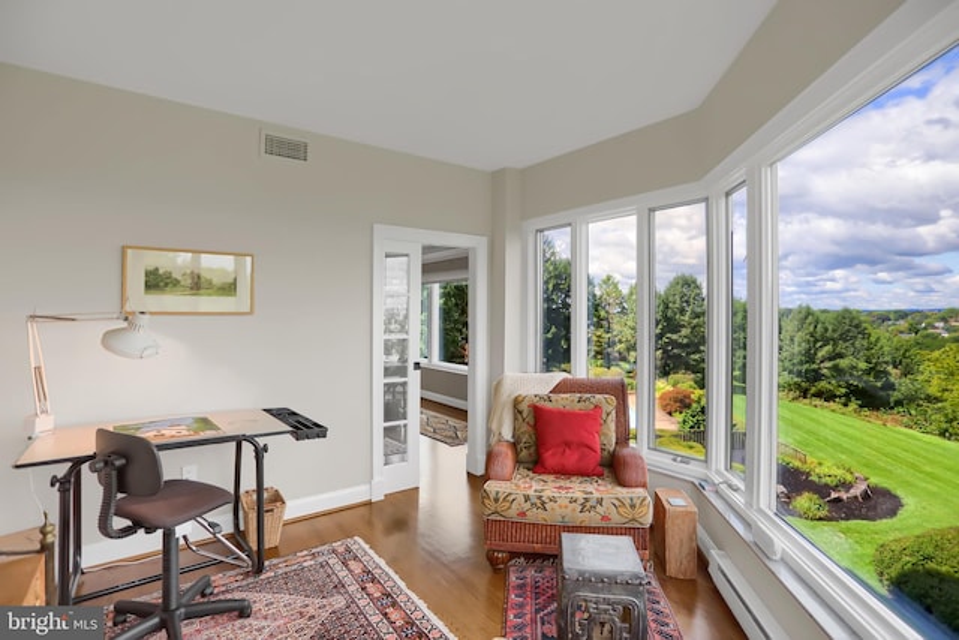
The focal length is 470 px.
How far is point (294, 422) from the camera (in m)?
2.645
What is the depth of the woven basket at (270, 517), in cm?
281.8
